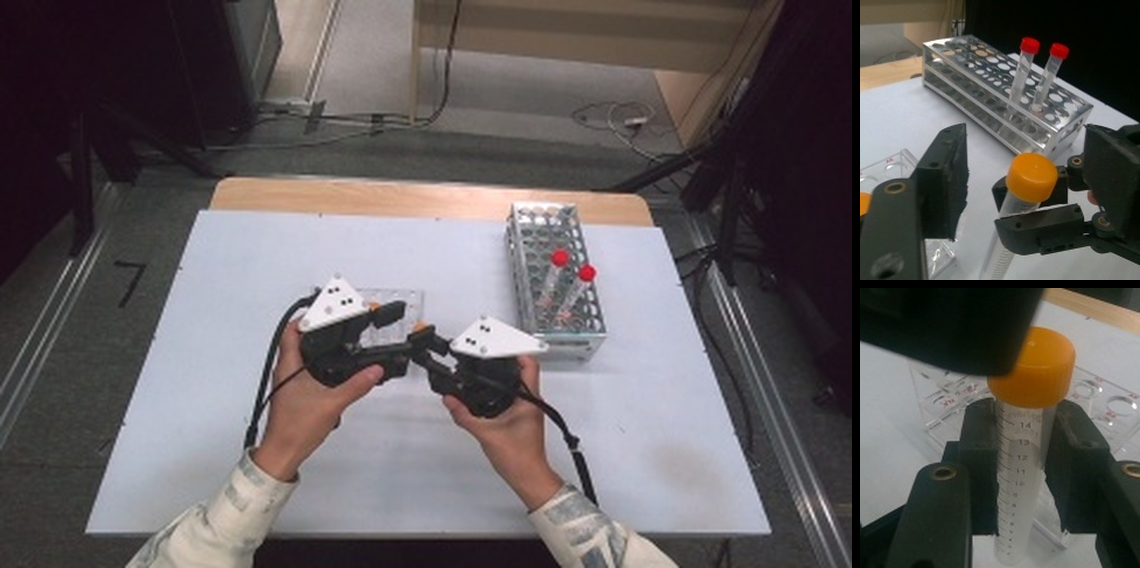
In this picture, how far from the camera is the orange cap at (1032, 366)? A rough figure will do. about 6 centimetres
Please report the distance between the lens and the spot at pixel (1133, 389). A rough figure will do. about 31 centimetres
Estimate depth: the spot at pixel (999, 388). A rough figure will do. about 7 centimetres
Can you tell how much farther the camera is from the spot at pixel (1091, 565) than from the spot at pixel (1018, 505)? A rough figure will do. about 9 centimetres
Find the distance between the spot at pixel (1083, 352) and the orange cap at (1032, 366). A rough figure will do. about 32 centimetres
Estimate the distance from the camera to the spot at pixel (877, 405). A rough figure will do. about 30 centimetres
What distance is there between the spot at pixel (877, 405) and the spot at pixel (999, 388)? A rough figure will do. about 26 centimetres
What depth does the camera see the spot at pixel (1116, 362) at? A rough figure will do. about 34 centimetres
